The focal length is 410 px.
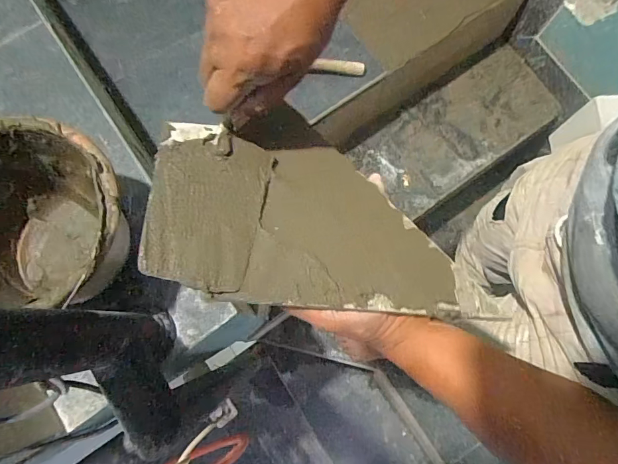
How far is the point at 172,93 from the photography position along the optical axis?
927mm

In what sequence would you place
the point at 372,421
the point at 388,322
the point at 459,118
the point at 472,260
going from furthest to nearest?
the point at 372,421 → the point at 459,118 → the point at 472,260 → the point at 388,322

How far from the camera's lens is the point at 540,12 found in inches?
41.74

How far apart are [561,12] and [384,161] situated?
0.558 metres

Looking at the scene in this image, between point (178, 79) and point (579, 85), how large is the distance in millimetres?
978

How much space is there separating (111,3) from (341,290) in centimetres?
99.7

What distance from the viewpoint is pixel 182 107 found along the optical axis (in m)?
0.932

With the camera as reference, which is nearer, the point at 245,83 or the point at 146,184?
the point at 245,83

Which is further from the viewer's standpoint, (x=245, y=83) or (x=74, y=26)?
(x=74, y=26)

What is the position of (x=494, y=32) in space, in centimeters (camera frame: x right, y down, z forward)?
(54.8, -59.1, 120.4)

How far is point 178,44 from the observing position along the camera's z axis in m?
0.959

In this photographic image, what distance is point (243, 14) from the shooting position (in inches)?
11.37

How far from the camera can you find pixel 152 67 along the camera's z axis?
3.108 feet

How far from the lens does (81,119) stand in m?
0.682

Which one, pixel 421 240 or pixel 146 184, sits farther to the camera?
pixel 146 184

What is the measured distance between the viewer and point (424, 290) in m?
0.365

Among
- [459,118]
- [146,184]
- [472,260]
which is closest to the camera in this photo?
[146,184]

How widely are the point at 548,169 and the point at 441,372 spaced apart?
1.248ft

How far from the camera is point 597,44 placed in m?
0.957

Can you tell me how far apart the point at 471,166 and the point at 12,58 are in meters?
1.028

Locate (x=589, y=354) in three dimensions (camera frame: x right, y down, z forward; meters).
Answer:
(0.276, 0.120, 0.401)

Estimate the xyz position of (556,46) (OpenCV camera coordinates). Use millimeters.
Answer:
(636, -479, 1049)

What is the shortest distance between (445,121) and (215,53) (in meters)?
0.963
